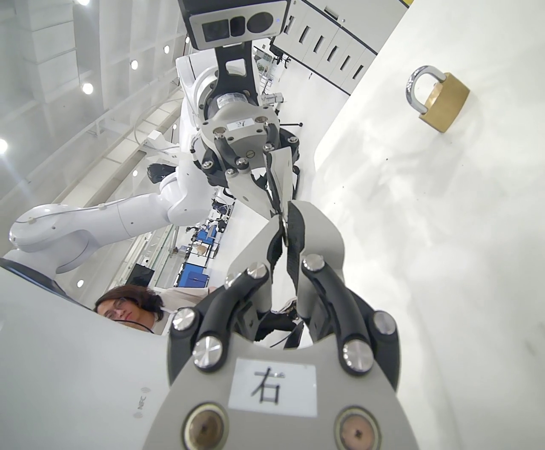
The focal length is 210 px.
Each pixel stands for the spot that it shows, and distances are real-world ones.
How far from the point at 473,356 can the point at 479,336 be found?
0.014 meters

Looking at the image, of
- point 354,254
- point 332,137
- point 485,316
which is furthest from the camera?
point 332,137

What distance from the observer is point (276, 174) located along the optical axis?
0.565 feet

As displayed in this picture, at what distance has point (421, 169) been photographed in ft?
0.697

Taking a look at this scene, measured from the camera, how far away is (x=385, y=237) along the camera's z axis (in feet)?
0.756

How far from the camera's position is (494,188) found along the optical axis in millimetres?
145

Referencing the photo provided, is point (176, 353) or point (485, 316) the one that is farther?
point (485, 316)

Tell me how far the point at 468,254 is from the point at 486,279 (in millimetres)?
22

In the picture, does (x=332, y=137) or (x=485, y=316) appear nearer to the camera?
(x=485, y=316)

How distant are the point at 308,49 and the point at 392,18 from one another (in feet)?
2.135

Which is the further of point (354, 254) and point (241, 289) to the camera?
point (354, 254)

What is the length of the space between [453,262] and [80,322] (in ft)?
1.716

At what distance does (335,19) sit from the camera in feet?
4.666

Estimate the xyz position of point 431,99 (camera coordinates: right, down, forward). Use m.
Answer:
(0.145, -0.108, 0.187)

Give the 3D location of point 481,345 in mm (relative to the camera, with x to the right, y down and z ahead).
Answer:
(133, 86, 123)

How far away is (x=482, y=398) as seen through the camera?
0.110 metres

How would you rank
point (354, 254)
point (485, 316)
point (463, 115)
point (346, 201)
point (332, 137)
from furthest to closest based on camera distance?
point (332, 137), point (346, 201), point (354, 254), point (463, 115), point (485, 316)

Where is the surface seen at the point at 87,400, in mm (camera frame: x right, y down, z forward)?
(-267, 260, 241)

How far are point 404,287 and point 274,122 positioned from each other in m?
0.195

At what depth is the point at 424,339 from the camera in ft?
0.517

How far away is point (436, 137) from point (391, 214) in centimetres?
9.0

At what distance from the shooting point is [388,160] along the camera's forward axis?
0.868 feet

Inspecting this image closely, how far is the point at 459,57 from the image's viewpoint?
203 mm
